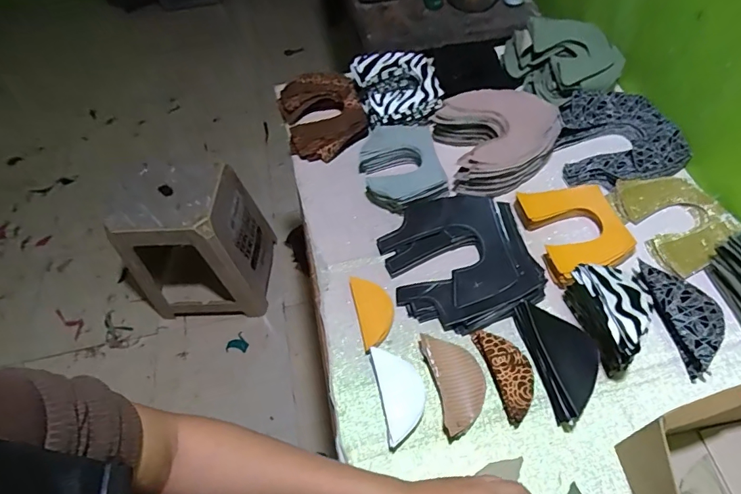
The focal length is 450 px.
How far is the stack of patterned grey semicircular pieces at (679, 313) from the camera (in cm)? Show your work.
Edge pixels: (639, 259), (703, 377)
Real size ≈ 17.0 cm
Size in the image = √((703 − 639)² + (377 − 259)²) = 134 px
Distance from the camera = focal length × real size / size in the image = 450 × 17.0 / 134 = 57.1 cm
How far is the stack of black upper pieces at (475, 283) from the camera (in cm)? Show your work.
Edge pixels: (396, 304), (526, 245)
Real size ≈ 19.7 cm
Size in the image = √((526 − 396)² + (304 − 245)²) = 143 px
Distance from the camera = focal length × real size / size in the image = 450 × 19.7 / 143 = 62.0 cm
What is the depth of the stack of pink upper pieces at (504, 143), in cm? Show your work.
Edge pixels: (432, 129), (561, 129)
Real size ≈ 20.7 cm
Size in the image = 561 − 432 = 129 px
Distance from the camera = focal length × real size / size in the image = 450 × 20.7 / 129 = 72.2 cm
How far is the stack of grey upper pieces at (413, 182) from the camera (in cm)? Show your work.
Edge pixels: (376, 127), (406, 206)
Real size ≈ 13.4 cm
Size in the image = √((406 − 376)² + (206 − 127)²) = 85 px
Distance from the camera = focal length × real size / size in the image = 450 × 13.4 / 85 = 70.9 cm
